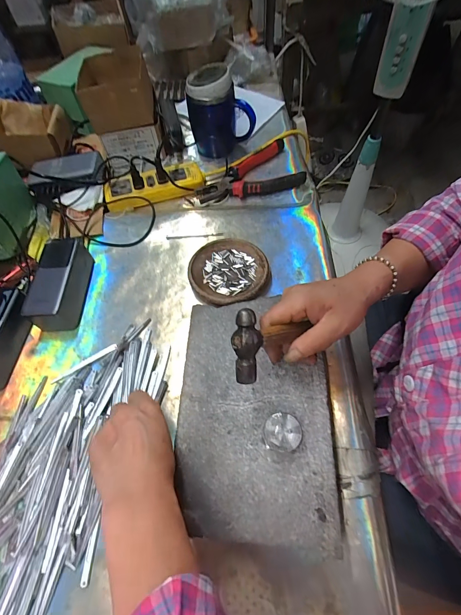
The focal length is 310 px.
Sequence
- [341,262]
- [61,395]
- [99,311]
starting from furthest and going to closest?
[341,262] > [99,311] > [61,395]

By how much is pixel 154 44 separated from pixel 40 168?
39.5cm

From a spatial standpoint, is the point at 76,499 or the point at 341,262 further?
the point at 341,262

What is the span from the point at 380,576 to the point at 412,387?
17.9 cm

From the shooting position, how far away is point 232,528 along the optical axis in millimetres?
272

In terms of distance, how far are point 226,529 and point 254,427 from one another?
3.47 inches

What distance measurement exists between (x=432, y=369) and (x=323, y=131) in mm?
1430

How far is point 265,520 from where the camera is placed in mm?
273

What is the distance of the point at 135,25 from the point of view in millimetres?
806

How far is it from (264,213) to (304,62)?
0.710 m

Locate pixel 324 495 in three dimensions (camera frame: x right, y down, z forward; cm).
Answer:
(8.4, 16.8, 28.0)

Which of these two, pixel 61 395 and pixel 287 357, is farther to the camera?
pixel 61 395

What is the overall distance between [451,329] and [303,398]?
0.147 meters

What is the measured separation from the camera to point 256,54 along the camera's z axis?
73.3 centimetres

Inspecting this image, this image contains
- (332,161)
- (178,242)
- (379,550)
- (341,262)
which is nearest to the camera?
(379,550)

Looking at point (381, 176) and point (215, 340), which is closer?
point (215, 340)

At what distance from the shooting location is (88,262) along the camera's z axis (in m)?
0.492

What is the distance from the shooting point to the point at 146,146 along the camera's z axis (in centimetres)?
60.3

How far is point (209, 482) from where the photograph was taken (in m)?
0.290

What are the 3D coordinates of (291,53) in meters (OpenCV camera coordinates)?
(0.175, -0.727, 0.900)

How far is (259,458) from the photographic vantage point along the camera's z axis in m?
0.298

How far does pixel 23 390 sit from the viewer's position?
0.403m

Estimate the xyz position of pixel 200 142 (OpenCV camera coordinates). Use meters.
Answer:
(-0.058, -0.315, 0.599)
